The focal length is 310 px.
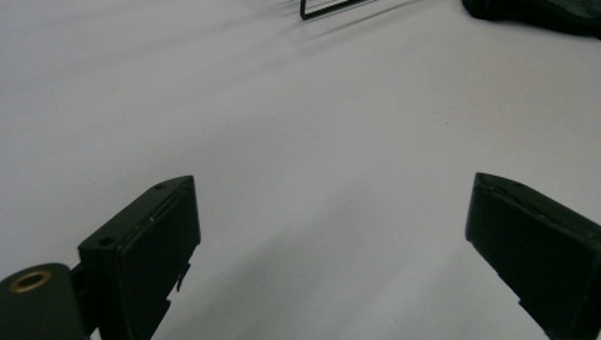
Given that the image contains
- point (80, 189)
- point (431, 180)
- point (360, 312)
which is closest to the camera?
point (360, 312)

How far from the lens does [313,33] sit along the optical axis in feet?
0.83

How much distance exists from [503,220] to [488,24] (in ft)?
0.97

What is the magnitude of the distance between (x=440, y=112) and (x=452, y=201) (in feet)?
0.24

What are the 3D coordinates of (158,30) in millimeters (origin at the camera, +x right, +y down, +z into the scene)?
(-109, -107, 234)

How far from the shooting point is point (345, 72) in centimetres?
22.6

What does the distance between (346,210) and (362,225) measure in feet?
0.04

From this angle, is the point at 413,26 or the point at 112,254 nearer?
the point at 112,254

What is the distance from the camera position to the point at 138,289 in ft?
0.21

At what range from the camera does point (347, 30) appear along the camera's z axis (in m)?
0.26

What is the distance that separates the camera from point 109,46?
0.22 metres

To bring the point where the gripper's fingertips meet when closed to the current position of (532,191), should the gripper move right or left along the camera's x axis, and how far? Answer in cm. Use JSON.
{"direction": "right", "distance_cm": 5.0}

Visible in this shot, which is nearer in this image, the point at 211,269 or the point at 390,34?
the point at 211,269

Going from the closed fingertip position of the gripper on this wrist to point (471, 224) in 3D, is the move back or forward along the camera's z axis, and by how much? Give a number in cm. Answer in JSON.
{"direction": "back", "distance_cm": 2.3}

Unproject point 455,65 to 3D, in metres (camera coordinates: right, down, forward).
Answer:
(0.125, -0.084, 0.246)

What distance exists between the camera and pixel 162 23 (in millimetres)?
240

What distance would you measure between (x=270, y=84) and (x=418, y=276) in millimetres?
148

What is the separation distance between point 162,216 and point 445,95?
0.700ft

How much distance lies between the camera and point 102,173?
6.16 inches

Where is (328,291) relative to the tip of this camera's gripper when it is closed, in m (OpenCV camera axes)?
(0.002, 0.045, 0.020)

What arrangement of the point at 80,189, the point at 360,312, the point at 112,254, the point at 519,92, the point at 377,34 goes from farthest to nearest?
the point at 377,34
the point at 519,92
the point at 80,189
the point at 360,312
the point at 112,254

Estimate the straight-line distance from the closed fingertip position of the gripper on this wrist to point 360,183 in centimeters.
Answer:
6.0

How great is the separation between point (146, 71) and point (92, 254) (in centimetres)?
17.8

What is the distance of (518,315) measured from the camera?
136mm

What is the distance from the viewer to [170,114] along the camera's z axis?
18.5 centimetres

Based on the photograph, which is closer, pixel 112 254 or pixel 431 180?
pixel 112 254

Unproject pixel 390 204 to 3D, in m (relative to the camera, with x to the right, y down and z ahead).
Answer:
(0.047, 0.018, 0.163)
